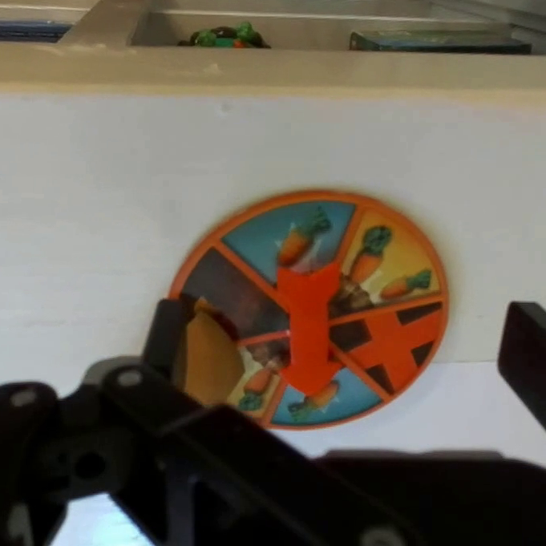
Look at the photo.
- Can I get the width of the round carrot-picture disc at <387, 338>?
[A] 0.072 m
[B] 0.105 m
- A
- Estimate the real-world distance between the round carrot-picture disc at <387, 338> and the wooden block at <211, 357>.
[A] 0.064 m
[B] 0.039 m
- A
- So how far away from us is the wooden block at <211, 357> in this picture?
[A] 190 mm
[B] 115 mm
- A
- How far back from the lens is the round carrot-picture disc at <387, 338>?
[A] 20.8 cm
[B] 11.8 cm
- A
